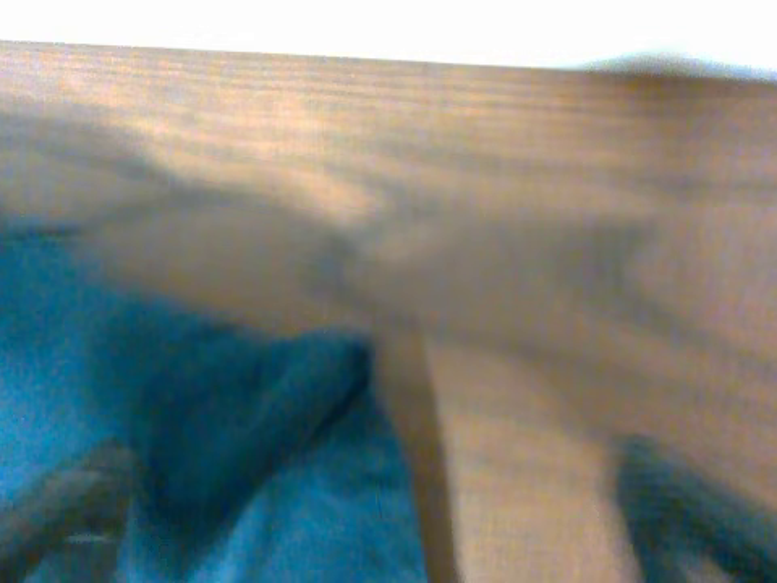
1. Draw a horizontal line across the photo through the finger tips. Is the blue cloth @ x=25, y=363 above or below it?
Above.
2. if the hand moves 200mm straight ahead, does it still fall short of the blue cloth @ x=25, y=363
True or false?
False.
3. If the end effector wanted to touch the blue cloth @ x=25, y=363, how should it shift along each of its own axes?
Left 0.131m, then down 0.036m, then forward 0.094m.
